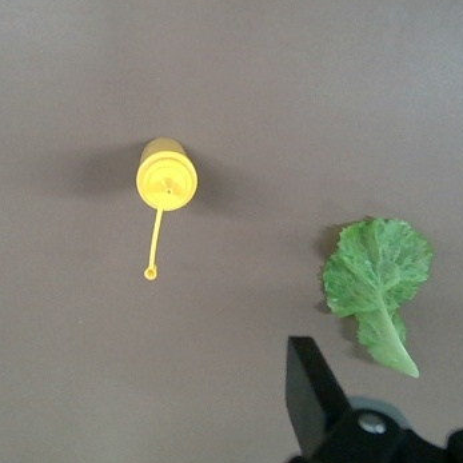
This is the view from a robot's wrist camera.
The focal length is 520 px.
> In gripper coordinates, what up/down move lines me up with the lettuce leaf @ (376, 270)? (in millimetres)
101 millimetres down
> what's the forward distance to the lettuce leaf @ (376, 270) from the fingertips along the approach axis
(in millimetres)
about 371 millimetres
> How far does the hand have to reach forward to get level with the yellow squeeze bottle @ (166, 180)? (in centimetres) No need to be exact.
about 23 centimetres
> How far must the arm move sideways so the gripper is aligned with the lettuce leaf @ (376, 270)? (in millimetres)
229 millimetres to the right
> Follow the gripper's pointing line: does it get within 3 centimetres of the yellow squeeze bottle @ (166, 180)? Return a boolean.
true
